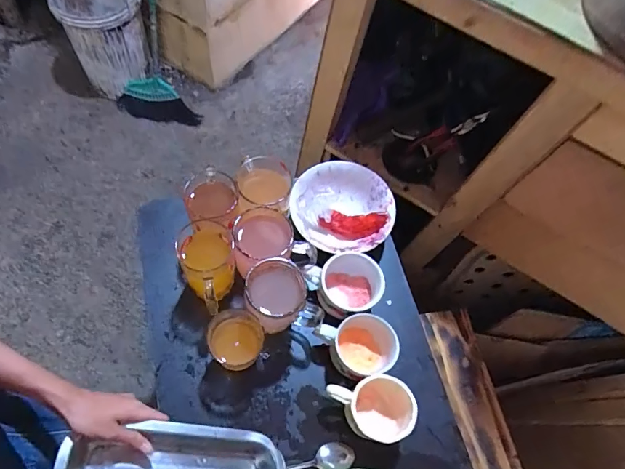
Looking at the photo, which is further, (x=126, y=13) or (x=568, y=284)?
(x=126, y=13)

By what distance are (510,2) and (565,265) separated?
43.9 centimetres

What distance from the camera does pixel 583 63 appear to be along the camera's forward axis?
48.9cm

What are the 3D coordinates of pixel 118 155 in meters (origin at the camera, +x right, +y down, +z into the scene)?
(-0.721, -0.292, 1.463)

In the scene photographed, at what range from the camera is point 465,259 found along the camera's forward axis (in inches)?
34.29

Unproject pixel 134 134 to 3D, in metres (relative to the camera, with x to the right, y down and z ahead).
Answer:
(-0.670, -0.369, 1.487)

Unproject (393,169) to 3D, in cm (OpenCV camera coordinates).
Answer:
(14.6, -11.7, 80.3)

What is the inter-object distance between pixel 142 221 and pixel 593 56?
0.593 m

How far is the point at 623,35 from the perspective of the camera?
1.513 ft

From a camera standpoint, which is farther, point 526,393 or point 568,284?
point 526,393

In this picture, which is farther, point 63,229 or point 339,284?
point 63,229

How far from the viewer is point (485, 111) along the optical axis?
691 mm

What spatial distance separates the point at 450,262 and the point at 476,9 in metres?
0.508

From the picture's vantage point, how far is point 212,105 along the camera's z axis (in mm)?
1603

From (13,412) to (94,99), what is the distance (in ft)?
4.597

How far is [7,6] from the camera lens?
1555 millimetres

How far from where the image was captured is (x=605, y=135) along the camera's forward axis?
0.518 m

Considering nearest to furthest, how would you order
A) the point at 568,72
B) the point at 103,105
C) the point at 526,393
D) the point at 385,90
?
the point at 568,72 < the point at 385,90 < the point at 526,393 < the point at 103,105

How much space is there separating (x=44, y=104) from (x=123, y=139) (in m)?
0.340

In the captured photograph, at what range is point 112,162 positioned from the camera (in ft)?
4.746

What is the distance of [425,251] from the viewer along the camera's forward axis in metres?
0.846

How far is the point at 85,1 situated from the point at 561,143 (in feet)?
4.913

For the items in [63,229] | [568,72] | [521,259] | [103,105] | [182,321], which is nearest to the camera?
[568,72]
